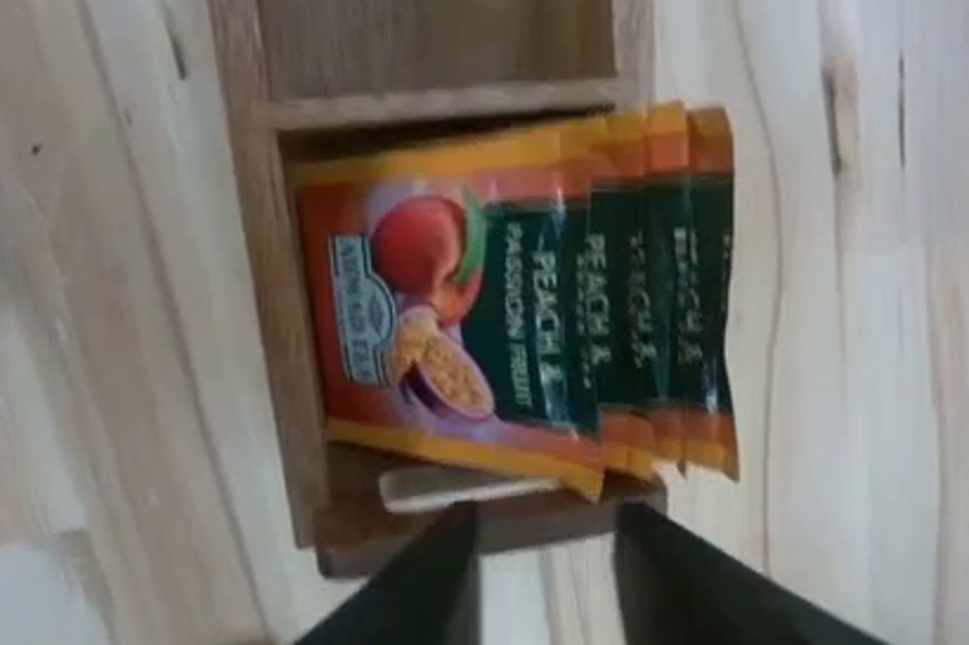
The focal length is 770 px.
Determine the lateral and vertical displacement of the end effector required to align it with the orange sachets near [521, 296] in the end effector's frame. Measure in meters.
left 0.003m; up 0.025m
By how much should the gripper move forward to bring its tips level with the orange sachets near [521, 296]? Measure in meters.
~0.035m
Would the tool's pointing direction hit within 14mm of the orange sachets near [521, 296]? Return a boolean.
false
